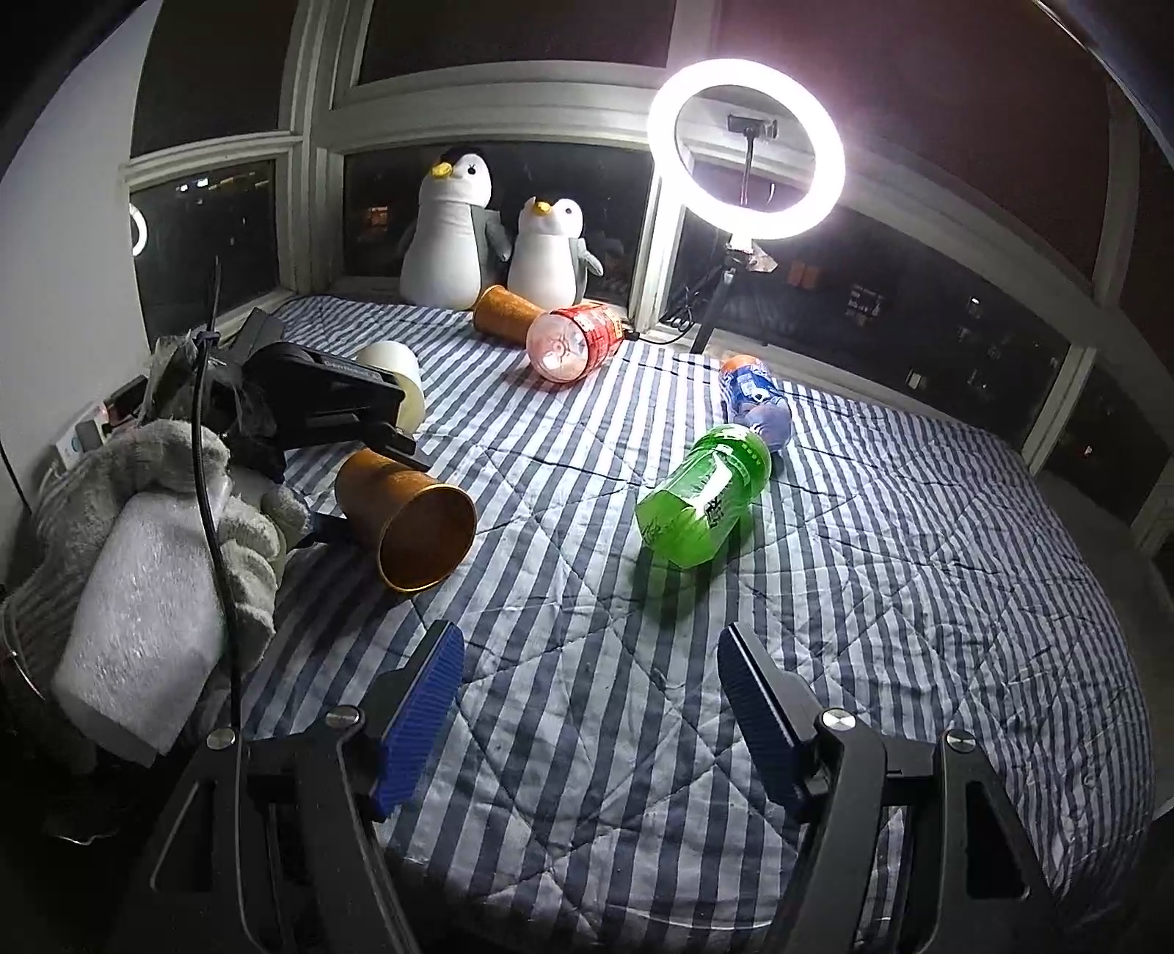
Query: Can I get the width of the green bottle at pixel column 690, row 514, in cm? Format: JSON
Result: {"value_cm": 6}
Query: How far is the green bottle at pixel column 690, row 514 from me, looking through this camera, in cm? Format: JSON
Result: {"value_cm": 28}
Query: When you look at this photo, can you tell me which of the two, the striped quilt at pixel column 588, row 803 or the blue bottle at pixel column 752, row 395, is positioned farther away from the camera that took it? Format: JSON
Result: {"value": "blue bottle"}
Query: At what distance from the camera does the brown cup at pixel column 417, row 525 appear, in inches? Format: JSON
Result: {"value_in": 11}
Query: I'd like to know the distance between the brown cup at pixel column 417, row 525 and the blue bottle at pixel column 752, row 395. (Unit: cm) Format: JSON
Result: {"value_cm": 33}
